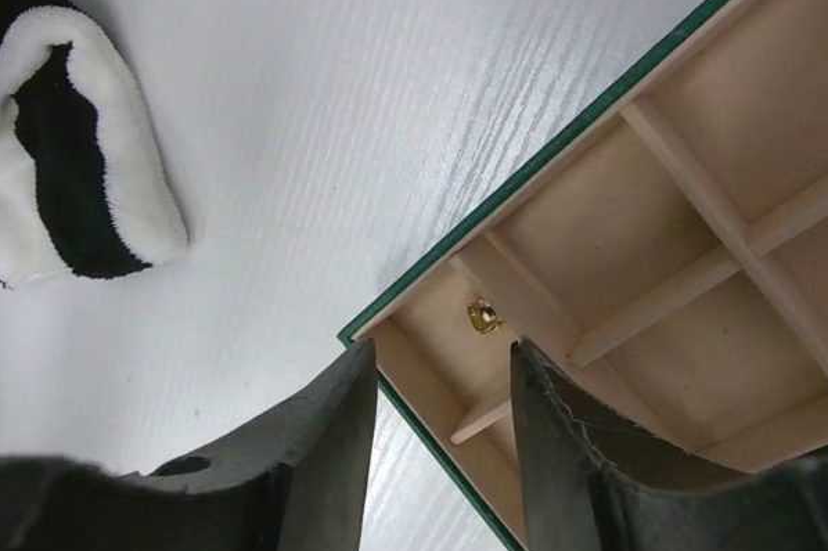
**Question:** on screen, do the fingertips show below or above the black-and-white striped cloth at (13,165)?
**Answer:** below

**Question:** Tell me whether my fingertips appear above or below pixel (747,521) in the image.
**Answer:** above

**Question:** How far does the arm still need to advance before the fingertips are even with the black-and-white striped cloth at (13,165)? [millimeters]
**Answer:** 111 millimeters

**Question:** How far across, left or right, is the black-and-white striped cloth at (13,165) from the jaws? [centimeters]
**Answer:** 17.8 centimeters left

